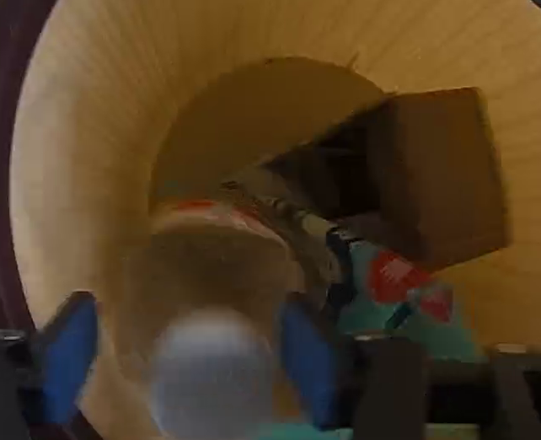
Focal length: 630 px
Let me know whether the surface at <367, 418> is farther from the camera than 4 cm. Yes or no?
Yes.
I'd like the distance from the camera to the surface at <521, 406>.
7.9 cm.
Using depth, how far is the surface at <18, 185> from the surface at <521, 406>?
12.1 cm.
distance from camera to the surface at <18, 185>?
14.4 cm.
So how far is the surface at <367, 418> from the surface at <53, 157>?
11.9 cm.
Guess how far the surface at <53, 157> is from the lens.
16.4 cm.
